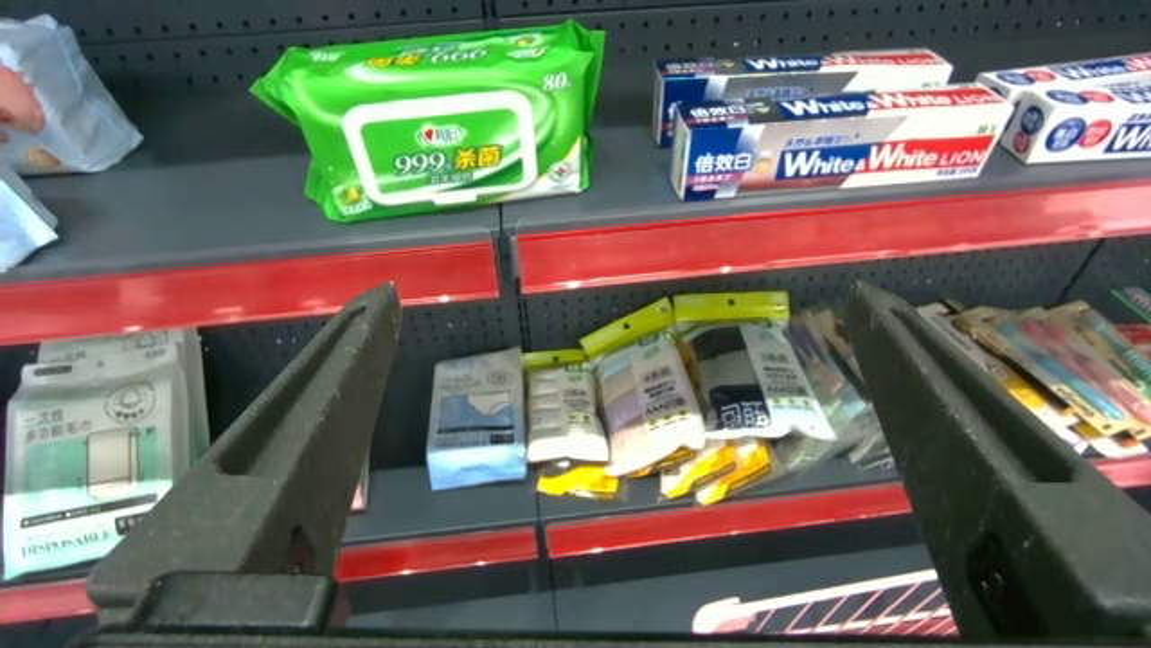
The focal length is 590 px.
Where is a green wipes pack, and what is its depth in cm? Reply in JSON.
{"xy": [441, 119], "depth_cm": 37.2}
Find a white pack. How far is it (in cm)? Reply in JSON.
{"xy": [69, 134], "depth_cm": 46.1}
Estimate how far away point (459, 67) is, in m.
0.36
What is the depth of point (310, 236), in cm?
41.1
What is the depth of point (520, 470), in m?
0.77
